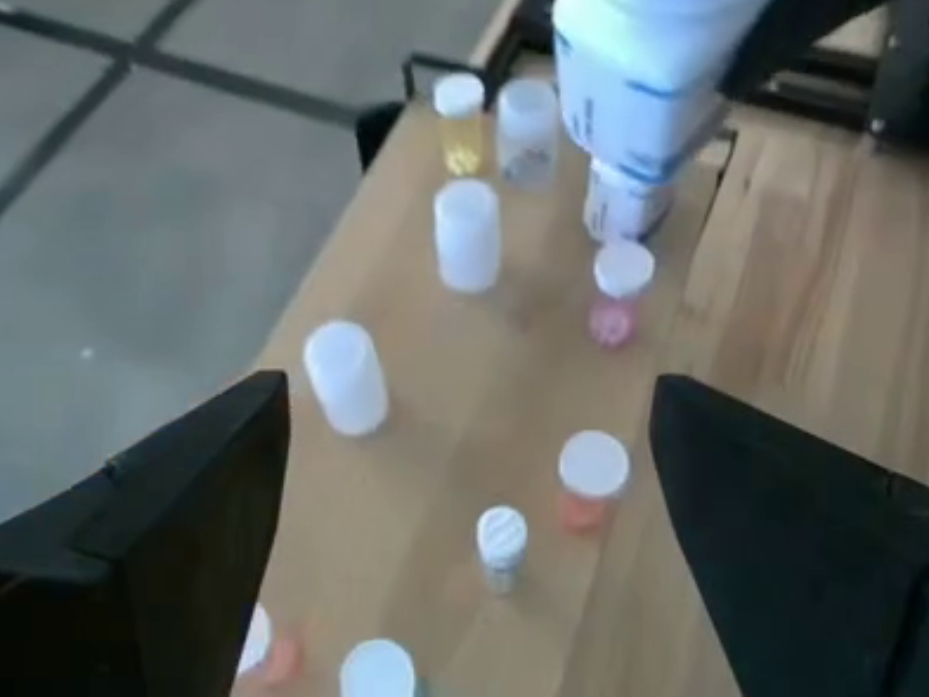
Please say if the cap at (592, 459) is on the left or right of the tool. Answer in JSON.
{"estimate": "right"}

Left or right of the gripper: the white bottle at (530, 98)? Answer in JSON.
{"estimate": "right"}

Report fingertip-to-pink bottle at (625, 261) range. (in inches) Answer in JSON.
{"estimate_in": 10.0}

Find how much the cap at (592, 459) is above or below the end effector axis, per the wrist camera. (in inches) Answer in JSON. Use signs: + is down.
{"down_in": 4.5}

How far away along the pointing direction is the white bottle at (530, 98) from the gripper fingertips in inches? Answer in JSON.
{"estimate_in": 12.8}

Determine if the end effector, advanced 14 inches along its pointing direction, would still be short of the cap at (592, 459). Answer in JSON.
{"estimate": false}

